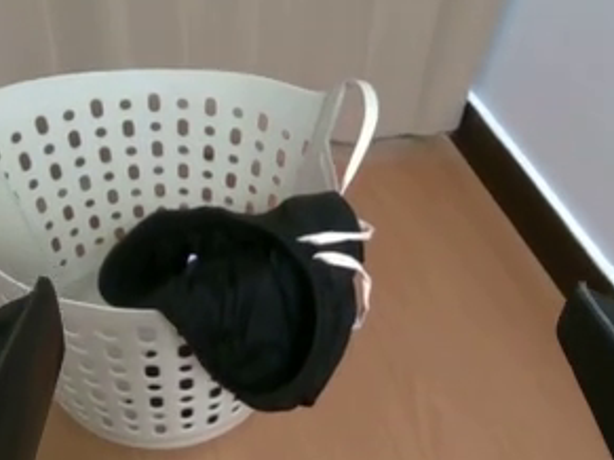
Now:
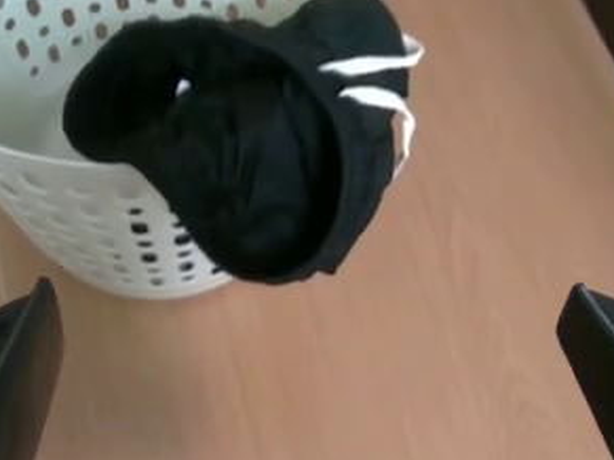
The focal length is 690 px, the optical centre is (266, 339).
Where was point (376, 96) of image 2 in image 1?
[340, 259]
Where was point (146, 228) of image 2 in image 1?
[157, 371]
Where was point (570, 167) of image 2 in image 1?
[513, 342]
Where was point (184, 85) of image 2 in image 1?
[193, 257]
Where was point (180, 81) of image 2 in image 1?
[190, 255]
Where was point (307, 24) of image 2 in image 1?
[286, 212]
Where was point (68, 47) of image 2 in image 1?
[92, 245]
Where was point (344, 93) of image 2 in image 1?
[317, 256]
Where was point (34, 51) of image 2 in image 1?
[65, 247]
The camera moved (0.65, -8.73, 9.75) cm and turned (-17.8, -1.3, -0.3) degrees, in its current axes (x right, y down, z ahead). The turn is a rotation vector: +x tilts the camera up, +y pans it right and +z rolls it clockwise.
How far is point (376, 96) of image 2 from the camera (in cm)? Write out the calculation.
Same point in image 1: (340, 259)
Lens distortion: small
Corrected for the turn = (340, 259) rotated by (17.8, 1.3, 0.3) degrees = (365, 26)
Parallax in y = 26 - 96 = -70 px
Pixels from centre = 26 - 339 = -313 px
Depth = (focal length * move down - pixels from centre * move ahead) / parallax = (690 * (-8.73) - (-313) * 9.75) / (-70) = (-6023.7 - (-3051.75)) / (-70) = -2971.95 / (-70) = 42.5 cm
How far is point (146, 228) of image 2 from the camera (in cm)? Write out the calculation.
Same point in image 1: (157, 371)
Lens distortion: small
Corrected for the turn = (157, 371) rotated by (17.8, 1.3, 0.3) degrees = (170, 152)
Parallax in y = 152 - 228 = -76 px
Pixels from centre = 152 - 339 = -187 px
Depth = (focal length * move down - pixels from centre * move ahead) / parallax = (690 * (-8.73) - (-187) * 9.75) / (-76) = (-6023.7 - (-1823.25)) / (-76) = -4200.45 / (-76) = 55.3 cm
